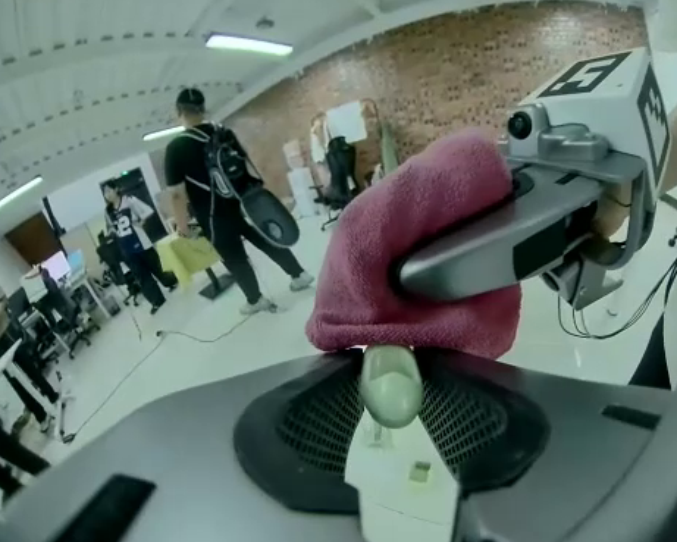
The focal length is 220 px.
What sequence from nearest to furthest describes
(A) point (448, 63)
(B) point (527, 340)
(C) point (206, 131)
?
(B) point (527, 340) → (C) point (206, 131) → (A) point (448, 63)

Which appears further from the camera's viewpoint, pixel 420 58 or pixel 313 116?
pixel 313 116

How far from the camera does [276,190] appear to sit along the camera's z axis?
15.103 ft

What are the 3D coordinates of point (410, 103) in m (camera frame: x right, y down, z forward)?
(0.887, -2.230, 2.341)

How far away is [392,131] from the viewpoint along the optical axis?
2695 millimetres

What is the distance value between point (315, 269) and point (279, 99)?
3309 mm

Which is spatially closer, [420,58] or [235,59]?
[420,58]

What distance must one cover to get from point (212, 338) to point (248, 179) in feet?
4.240

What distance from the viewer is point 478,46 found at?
1.471 metres

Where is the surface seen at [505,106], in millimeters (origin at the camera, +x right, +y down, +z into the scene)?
(1948, -1961, 1731)

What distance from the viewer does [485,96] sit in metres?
1.796

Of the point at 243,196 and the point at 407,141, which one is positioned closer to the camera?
the point at 243,196

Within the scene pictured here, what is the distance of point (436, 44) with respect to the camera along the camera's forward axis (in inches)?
67.23

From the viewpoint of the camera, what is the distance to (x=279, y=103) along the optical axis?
11.034 ft

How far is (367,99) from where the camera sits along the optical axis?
2.302m

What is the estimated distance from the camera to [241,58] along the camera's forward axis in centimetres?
257.5

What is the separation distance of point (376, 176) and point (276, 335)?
219.7cm

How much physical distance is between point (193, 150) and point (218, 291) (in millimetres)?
1632

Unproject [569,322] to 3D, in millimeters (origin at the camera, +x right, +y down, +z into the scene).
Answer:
(1177, 325, 789)

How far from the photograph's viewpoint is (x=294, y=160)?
11.890 ft

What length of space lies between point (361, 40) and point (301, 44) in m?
1.082

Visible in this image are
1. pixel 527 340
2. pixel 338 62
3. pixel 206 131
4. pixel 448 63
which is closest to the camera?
pixel 527 340

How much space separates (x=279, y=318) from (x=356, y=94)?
3.110 metres
